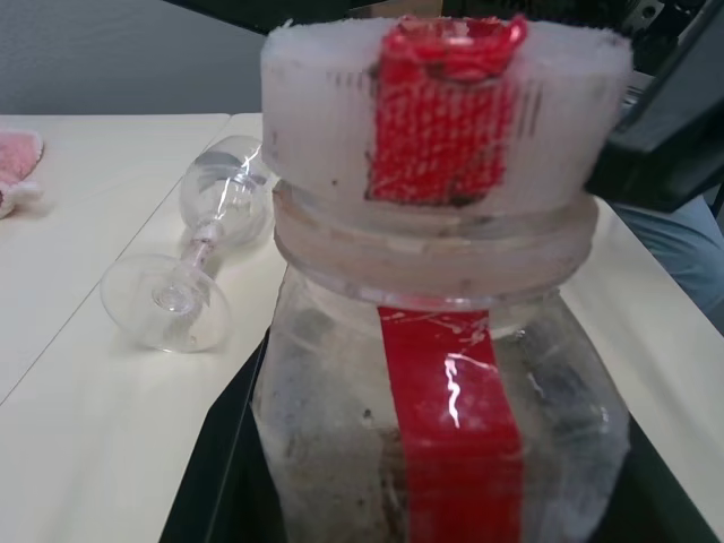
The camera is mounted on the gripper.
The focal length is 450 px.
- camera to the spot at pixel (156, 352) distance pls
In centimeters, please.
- 25.0 centimeters.
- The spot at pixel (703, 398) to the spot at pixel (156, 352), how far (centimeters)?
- 29.0 centimeters.
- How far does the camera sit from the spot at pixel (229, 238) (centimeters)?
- 30.2 centimeters.
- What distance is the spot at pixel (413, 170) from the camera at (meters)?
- 0.067 meters.
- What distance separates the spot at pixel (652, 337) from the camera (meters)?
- 0.257 meters.
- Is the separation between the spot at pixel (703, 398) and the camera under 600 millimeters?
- Yes.
